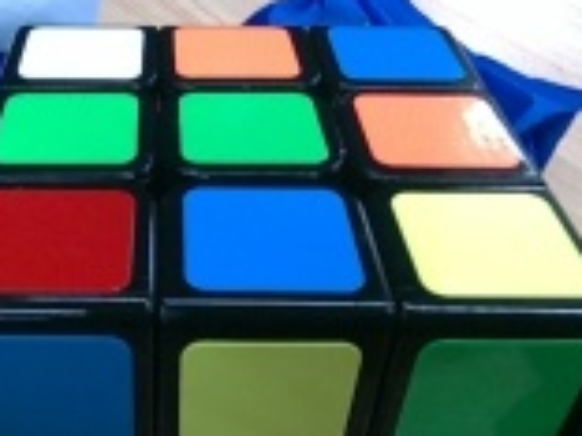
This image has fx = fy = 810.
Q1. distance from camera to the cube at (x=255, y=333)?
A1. approx. 2.7 inches

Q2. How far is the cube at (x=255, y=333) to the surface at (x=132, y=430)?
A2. approx. 0.6 inches

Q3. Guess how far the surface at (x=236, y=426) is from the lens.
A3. approx. 2.9 inches

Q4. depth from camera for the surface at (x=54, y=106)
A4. approx. 3.4 inches

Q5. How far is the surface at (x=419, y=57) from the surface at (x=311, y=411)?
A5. approx. 1.9 inches

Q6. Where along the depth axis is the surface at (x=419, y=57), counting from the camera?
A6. approx. 4.0 inches

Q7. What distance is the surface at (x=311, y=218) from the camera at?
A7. approx. 3.0 inches

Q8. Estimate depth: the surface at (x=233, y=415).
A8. approx. 2.9 inches

